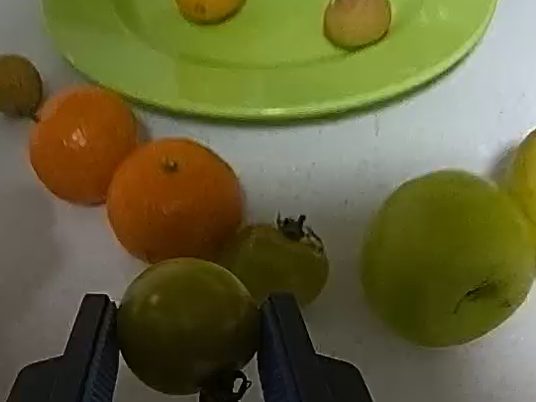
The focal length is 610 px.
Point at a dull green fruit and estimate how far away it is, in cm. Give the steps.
Pixel: (10, 84)
Opposite edges: (5, 114), (19, 55)
Size in the image = √((19 − 5)² + (114 − 55)²) = 61 px
Real size ≈ 2.6 cm
Depth = focal length × real size / size in the image = 610 × 2.6 / 61 = 26.0 cm
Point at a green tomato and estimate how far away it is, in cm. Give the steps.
Pixel: (274, 258)
Opposite edges: (250, 226), (314, 298)
Size in the image = √((314 − 250)² + (298 − 226)²) = 96 px
Real size ≈ 2.8 cm
Depth = focal length × real size / size in the image = 610 × 2.8 / 96 = 17.8 cm
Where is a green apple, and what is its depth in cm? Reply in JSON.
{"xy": [451, 250], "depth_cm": 13.9}
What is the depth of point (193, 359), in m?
0.108
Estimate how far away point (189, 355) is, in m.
0.108
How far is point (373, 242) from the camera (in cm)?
15.8
